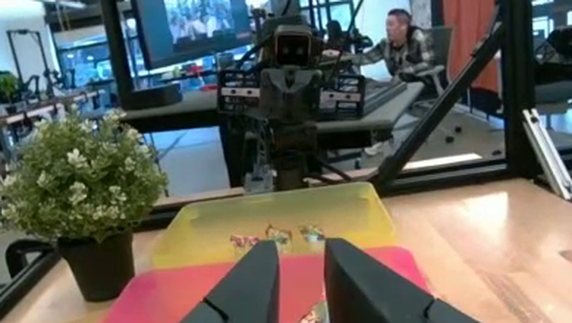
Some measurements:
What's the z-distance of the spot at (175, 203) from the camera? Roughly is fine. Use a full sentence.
The spot at (175, 203) has a depth from the camera of 85 centimeters.
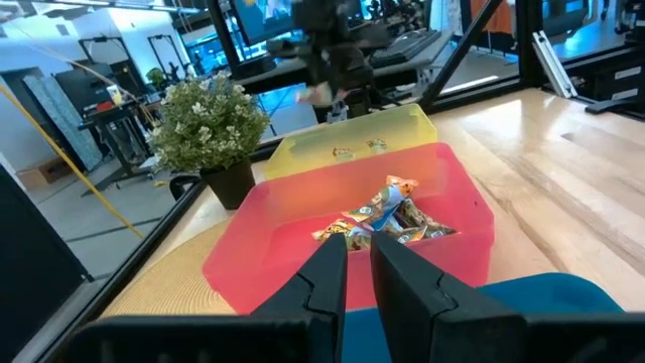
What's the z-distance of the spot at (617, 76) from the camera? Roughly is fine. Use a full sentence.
The spot at (617, 76) has a depth from the camera of 68 centimeters.
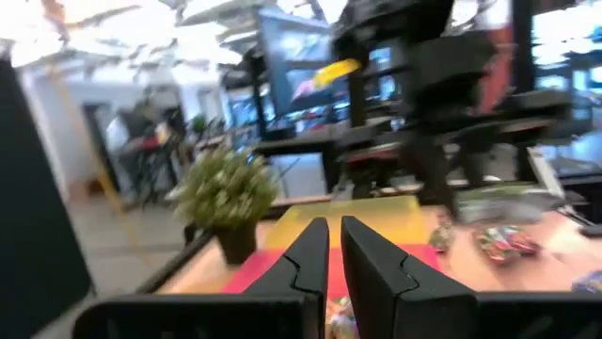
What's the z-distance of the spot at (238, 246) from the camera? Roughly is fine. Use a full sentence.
The spot at (238, 246) has a depth from the camera of 57 centimeters.
